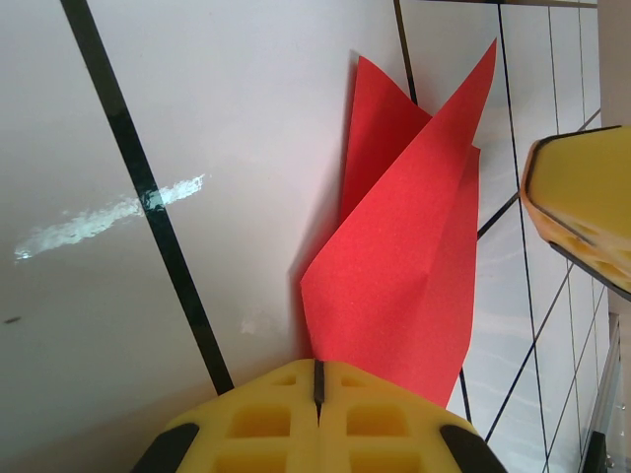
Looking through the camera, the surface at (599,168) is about 0.084 metres away.
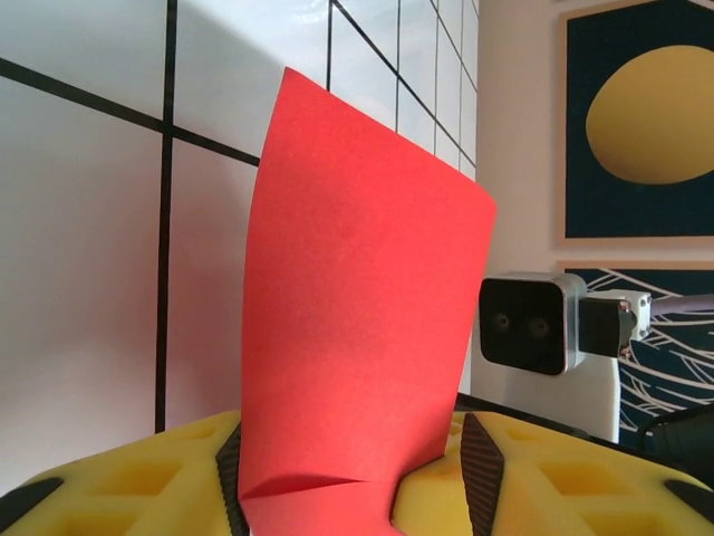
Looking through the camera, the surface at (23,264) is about 0.102 metres away.
